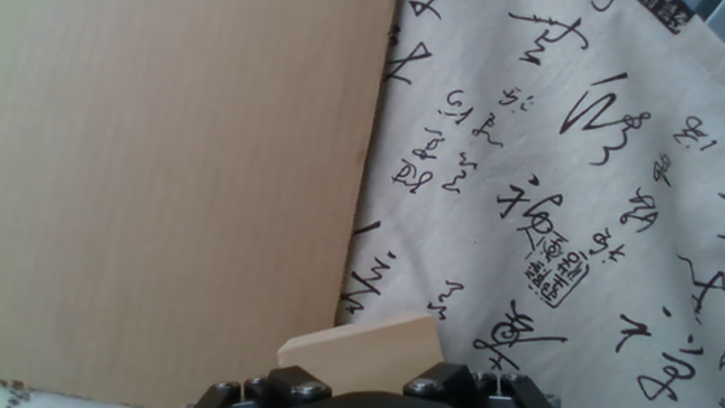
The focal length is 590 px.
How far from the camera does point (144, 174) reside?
0.301 meters

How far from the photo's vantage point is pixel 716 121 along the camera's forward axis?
0.298m

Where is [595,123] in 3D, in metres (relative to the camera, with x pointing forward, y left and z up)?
(0.295, -0.117, 0.041)

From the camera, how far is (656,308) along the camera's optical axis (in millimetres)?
281

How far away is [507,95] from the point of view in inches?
12.09

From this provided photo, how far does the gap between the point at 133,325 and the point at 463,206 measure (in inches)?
6.86

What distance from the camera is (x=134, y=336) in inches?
11.57

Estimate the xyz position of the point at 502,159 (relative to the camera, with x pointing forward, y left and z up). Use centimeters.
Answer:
(30.1, -7.2, 2.3)

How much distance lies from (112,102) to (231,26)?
0.072 meters

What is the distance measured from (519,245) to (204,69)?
185 mm

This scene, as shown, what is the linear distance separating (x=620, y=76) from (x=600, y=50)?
0.017 meters

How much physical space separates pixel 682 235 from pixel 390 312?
6.04 inches

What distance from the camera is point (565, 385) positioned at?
0.292 m

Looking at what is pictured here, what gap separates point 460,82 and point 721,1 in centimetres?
15.0

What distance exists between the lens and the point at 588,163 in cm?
29.6

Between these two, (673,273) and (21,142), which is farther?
(21,142)

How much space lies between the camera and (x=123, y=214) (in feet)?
0.982

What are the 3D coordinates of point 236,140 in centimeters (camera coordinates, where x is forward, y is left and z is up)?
(30.2, 6.4, 3.3)

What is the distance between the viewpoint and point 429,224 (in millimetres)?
300
